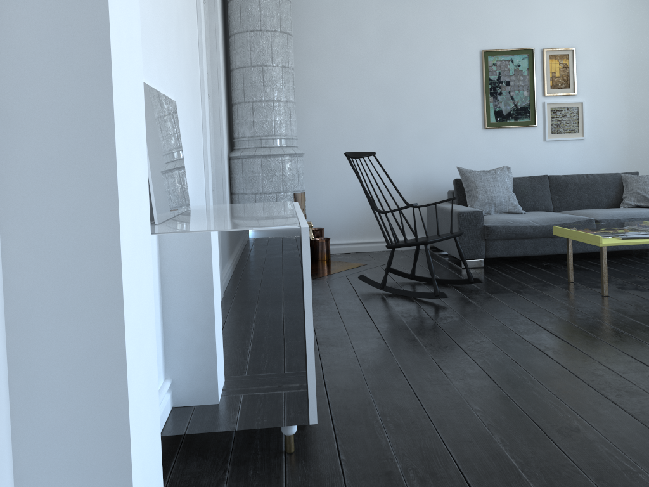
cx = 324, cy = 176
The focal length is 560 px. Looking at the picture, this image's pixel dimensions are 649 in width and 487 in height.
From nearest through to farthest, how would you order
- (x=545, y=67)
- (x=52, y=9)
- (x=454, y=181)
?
(x=52, y=9), (x=454, y=181), (x=545, y=67)

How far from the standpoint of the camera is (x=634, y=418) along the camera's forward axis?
75.7 inches

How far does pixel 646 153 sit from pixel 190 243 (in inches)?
227

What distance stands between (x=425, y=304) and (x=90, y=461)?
2800 mm

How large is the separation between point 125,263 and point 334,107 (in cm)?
479

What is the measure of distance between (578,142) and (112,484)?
19.2 feet

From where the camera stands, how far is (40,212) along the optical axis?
37.7 inches

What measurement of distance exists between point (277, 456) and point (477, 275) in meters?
2.92

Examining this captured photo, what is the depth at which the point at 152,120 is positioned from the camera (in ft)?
6.72

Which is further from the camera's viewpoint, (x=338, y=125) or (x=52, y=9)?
(x=338, y=125)

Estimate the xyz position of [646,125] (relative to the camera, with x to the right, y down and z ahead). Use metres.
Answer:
(3.43, -0.55, 5.94)

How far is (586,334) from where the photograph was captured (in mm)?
2835

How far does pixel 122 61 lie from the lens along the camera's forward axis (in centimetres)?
103

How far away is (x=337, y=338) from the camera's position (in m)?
2.94

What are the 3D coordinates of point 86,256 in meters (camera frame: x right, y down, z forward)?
(-0.41, 0.14, 0.97)

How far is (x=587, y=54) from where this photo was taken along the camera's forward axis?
5.88m

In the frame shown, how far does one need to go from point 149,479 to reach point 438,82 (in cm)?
515

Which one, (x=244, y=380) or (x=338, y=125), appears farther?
(x=338, y=125)

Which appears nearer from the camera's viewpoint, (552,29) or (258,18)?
(258,18)

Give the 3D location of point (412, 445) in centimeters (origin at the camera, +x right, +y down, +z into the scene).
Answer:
(29, 87, 181)

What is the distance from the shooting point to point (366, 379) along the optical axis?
7.77 feet

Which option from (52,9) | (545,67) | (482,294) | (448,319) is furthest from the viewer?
(545,67)

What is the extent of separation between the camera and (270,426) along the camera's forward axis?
1.71 m
